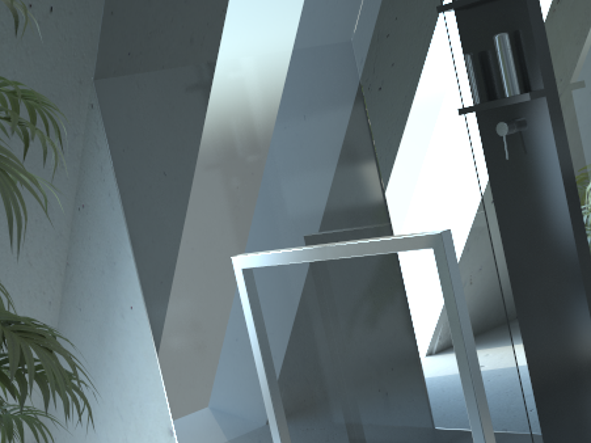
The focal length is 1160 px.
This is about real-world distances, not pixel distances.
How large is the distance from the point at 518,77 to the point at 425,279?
108 cm

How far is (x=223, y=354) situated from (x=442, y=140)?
950 millimetres

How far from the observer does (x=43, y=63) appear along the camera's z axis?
9.76 ft

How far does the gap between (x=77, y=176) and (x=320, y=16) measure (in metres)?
1.10

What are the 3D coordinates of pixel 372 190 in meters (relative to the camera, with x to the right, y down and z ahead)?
(0.16, -0.06, 2.43)

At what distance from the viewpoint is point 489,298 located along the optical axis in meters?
2.27

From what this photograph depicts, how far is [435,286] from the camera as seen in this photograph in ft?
7.75

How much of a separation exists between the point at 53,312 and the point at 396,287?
55.6 inches

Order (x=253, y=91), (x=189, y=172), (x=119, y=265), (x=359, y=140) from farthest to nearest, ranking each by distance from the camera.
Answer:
(x=119, y=265) > (x=189, y=172) > (x=253, y=91) > (x=359, y=140)

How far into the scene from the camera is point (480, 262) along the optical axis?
226 centimetres

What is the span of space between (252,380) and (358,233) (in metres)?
0.58

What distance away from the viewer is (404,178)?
236cm

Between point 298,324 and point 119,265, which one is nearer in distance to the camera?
point 298,324

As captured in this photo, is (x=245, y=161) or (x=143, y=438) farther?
(x=143, y=438)

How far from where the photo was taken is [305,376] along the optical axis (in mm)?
2718

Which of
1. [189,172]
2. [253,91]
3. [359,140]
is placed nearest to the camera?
[359,140]

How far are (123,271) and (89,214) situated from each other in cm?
20

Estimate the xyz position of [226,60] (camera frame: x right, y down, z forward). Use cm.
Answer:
(-16, -37, 269)

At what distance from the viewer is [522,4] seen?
320cm

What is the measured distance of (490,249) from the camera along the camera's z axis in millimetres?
2239

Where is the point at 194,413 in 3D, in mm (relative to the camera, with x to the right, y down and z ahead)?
(-270, 513, 3085)

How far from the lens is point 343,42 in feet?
7.90
